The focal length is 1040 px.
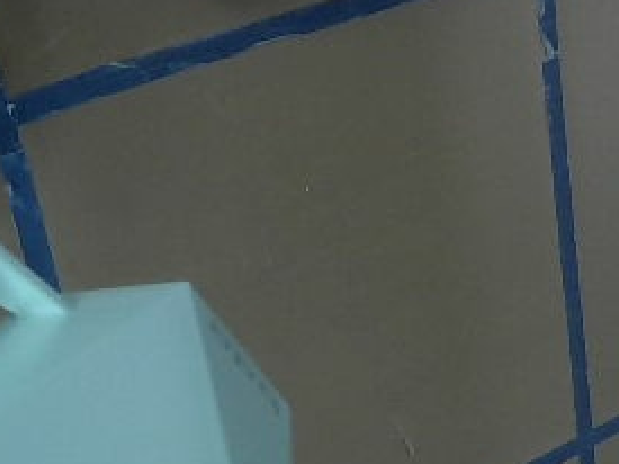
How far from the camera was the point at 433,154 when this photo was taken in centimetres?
44.8

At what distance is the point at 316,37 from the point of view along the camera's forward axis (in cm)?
40.6

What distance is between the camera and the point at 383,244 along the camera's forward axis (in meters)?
0.444

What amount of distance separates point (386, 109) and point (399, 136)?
1.4cm

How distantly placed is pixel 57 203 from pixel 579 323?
0.272 m

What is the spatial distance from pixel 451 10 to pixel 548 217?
0.112 meters

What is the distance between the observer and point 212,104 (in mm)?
388

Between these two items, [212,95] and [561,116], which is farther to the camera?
[561,116]

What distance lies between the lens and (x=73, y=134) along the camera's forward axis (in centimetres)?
36.1

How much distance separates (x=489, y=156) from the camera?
0.465 m

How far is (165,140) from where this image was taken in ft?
1.249

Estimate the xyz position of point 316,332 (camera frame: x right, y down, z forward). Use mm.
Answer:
(3, 42, 435)

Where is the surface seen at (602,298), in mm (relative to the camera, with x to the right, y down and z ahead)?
(140, 32, 522)

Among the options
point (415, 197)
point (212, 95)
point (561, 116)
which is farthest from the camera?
point (561, 116)

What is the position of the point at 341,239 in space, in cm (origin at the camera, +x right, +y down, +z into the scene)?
(1.3, 0.3, 43.3)

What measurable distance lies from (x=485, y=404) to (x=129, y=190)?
0.695 feet

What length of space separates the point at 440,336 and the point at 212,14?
181 mm

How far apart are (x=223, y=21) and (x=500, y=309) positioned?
19.4 cm

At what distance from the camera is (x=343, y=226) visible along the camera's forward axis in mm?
431

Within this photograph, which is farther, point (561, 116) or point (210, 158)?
point (561, 116)

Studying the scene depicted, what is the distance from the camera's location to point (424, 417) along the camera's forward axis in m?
0.478

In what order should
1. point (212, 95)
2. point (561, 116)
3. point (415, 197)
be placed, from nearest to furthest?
1. point (212, 95)
2. point (415, 197)
3. point (561, 116)
